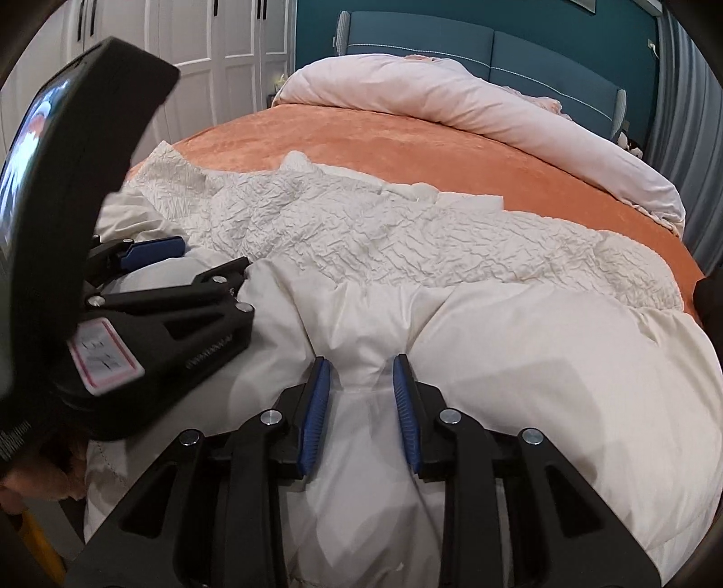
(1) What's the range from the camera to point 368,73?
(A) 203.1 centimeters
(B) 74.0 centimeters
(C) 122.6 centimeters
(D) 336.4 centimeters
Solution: (B)
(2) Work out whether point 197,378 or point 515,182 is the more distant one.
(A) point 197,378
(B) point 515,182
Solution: (B)
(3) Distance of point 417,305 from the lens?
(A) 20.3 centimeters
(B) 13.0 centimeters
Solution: (B)
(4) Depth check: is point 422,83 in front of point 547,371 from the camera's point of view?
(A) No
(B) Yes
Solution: (A)
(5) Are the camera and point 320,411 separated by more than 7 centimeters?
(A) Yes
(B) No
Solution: (A)
